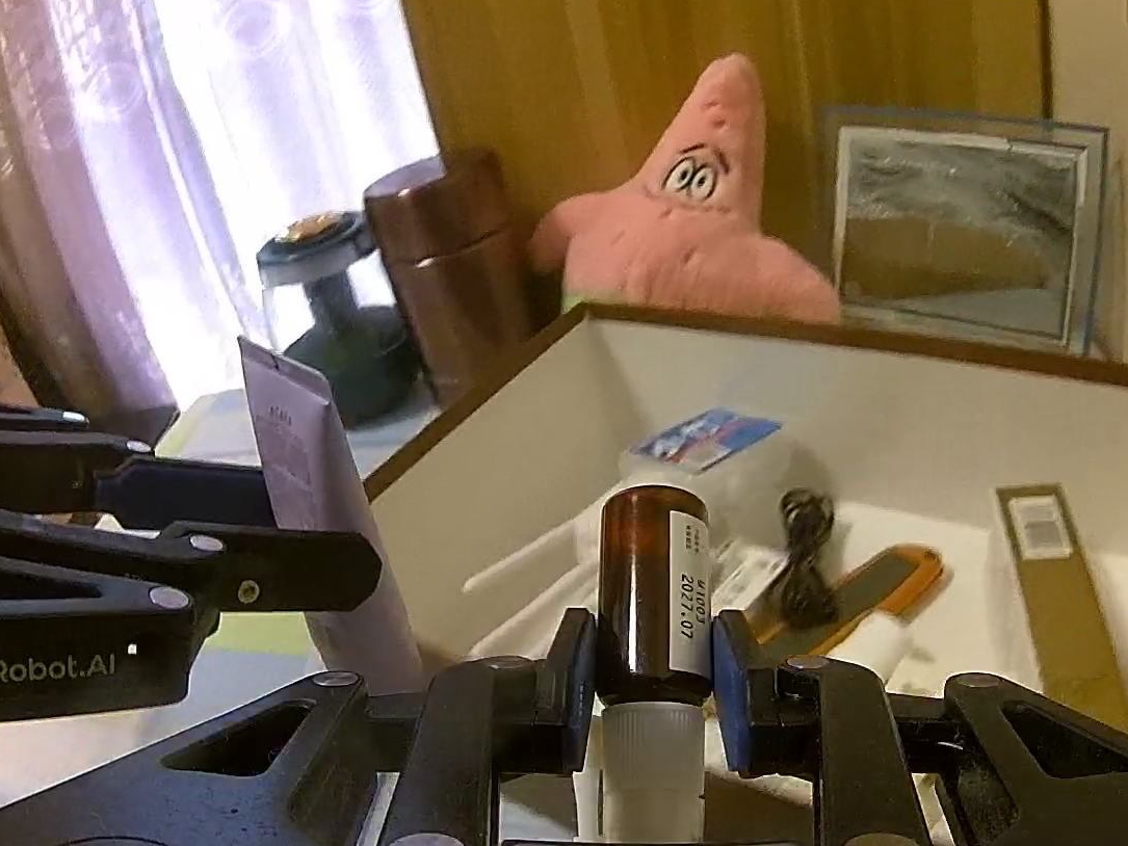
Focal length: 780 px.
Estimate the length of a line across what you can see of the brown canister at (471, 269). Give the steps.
Real span ≈ 10.0 cm
Edge pixels: (396, 294), (523, 252)
Span in pixels = √((523 - 396)² + (294 - 252)²) = 134 px
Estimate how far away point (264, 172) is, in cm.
141.4
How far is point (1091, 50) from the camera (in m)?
0.443
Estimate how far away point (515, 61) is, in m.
0.545
